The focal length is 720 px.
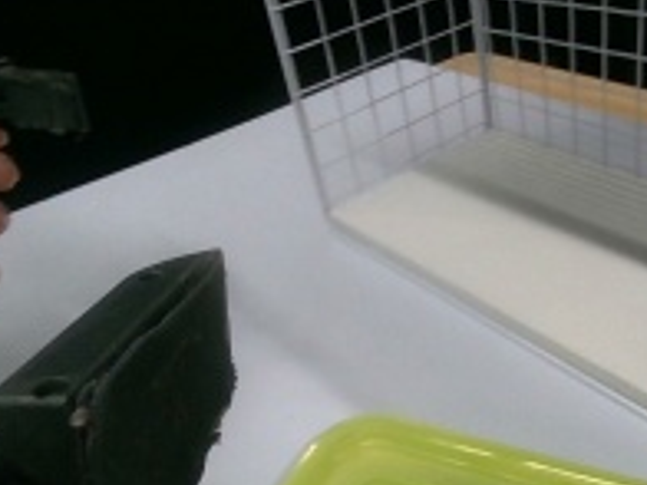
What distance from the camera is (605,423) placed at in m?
0.300

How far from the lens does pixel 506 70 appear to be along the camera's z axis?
0.671m

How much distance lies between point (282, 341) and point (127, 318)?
328 mm

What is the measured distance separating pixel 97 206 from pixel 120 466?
1.852 feet

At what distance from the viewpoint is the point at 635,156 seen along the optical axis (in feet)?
1.557

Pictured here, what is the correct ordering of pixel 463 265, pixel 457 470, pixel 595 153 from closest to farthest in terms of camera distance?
1. pixel 457 470
2. pixel 463 265
3. pixel 595 153

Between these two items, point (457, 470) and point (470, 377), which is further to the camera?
point (470, 377)

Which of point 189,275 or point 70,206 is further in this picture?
point 70,206

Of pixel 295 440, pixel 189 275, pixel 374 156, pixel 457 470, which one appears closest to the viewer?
pixel 189 275

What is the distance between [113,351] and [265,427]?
0.947 feet

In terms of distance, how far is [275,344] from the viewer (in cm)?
40.5

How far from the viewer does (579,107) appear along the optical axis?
566mm

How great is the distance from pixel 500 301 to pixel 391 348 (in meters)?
0.062

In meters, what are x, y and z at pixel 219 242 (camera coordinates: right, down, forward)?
(-0.069, 0.000, 0.515)

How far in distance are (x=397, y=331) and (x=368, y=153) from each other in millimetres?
226

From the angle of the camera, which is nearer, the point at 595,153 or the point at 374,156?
the point at 595,153

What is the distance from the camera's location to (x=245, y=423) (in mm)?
357

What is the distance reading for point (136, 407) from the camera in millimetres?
75

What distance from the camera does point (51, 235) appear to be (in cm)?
58.1

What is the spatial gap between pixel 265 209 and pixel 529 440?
0.962ft

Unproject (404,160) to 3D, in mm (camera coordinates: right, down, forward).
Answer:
(64, -64, 555)

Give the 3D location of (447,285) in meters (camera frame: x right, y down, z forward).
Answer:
(0.070, 0.024, 0.396)

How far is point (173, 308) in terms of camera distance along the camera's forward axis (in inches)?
3.34
